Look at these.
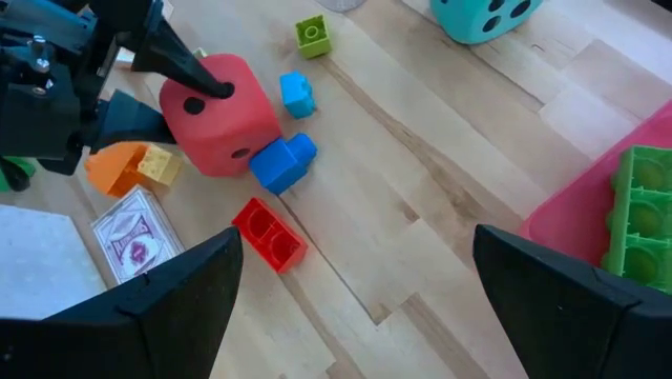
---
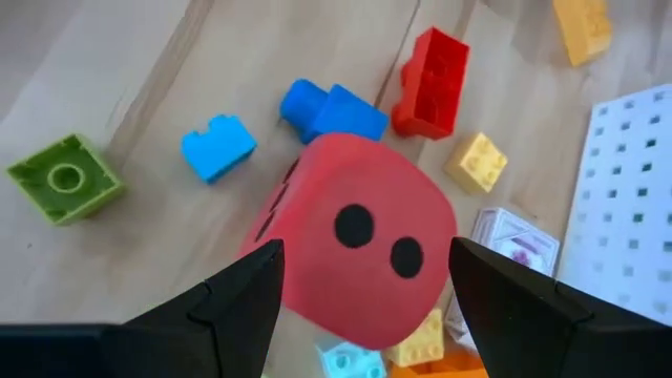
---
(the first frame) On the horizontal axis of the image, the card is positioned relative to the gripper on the left.
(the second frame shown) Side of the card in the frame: right.
